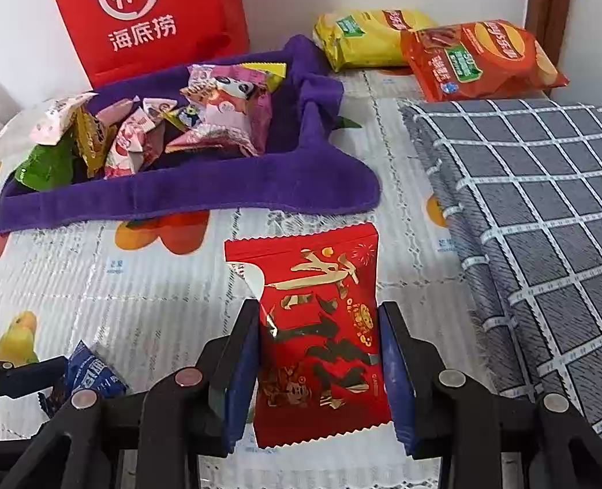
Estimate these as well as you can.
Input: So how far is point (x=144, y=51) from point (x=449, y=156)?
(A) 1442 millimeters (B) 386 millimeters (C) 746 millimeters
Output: B
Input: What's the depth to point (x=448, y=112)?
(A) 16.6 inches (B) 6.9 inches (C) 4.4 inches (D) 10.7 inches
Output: D
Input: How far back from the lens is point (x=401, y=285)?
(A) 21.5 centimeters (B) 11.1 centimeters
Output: A
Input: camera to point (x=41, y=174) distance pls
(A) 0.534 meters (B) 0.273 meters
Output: B
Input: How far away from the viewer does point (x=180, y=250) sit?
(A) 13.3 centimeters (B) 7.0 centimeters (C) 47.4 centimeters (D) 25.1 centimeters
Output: D
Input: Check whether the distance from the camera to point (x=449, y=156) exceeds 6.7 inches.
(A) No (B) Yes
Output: B
